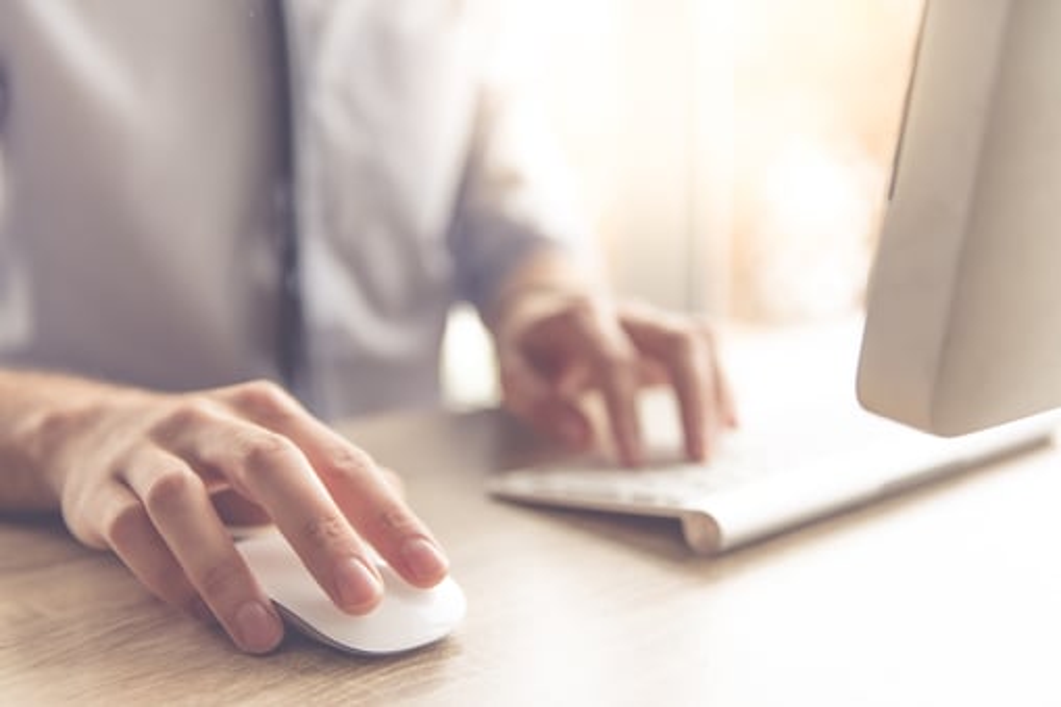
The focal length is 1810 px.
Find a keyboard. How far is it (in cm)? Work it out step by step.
Position in the image: (770, 457)
Endpoints: (495, 495), (1053, 416)
Apparent span = √((1053 − 495)² + (495 − 416)²) = 564 px
Physical span ≈ 26.3 cm
Distance from the camera = focal length × physical span ÷ apparent span = 1810 × 26.3 ÷ 564 = 84.4 cm
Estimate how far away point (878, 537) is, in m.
0.79
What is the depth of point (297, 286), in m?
1.16
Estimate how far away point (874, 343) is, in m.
0.67
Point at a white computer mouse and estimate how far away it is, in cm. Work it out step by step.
Position in the image: (353, 630)
Endpoints: (236, 545), (451, 630)
Apparent span = √((451 − 236)² + (630 − 545)²) = 231 px
Physical span ≈ 8.7 cm
Distance from the camera = focal length × physical span ÷ apparent span = 1810 × 8.7 ÷ 231 = 68.2 cm
